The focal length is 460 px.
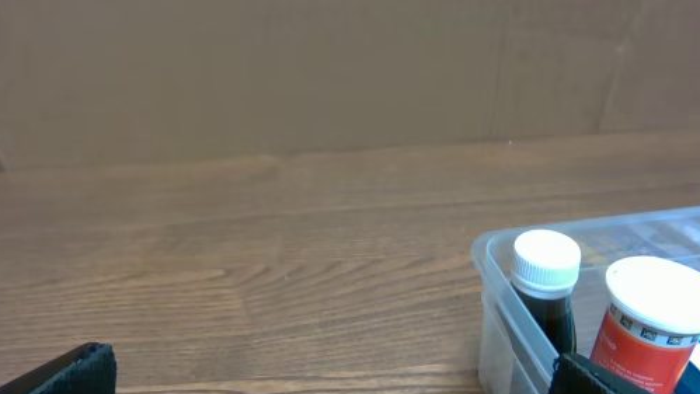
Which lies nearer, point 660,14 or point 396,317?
point 396,317

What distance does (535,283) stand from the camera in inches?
8.30

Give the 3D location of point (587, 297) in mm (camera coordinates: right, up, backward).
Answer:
(145, -62, -282)

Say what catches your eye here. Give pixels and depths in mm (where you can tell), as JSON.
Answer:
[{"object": "bottles", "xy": [610, 311], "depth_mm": 157}, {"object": "brown cardboard wall", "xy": [300, 52], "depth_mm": 547}, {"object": "container", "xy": [507, 334]}]

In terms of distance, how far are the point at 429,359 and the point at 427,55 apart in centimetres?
38.2

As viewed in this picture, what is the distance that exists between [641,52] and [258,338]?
0.571 metres

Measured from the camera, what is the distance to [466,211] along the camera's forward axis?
46.7cm

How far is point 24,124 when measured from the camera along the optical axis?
0.564 meters

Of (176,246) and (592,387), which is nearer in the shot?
(592,387)

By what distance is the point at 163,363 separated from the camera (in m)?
0.305

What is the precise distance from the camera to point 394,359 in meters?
0.304

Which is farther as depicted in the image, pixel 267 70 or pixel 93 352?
pixel 267 70

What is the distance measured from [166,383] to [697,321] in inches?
11.17

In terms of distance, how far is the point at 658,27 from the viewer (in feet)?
1.855

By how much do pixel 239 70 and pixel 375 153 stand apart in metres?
0.199

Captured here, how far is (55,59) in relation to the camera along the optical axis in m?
0.528

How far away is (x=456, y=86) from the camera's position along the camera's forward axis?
1.913 ft

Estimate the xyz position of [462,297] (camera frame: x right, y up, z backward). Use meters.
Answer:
(0.087, -0.079, -0.355)
